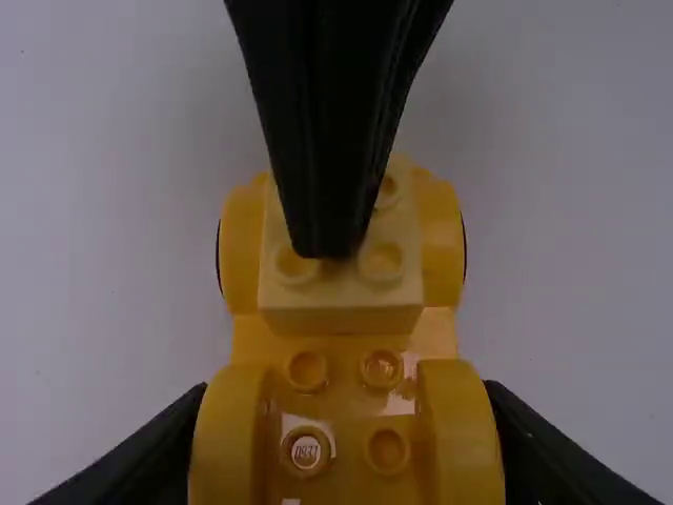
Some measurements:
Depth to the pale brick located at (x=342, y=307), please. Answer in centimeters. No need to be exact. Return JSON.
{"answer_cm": 8}
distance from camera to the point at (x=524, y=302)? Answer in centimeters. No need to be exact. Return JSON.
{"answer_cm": 12}
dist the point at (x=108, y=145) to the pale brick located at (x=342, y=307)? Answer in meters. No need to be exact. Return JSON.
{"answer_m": 0.11}
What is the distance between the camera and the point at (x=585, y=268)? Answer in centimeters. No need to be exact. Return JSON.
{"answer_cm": 12}
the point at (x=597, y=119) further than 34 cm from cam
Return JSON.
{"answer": false}
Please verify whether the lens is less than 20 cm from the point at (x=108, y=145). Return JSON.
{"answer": true}
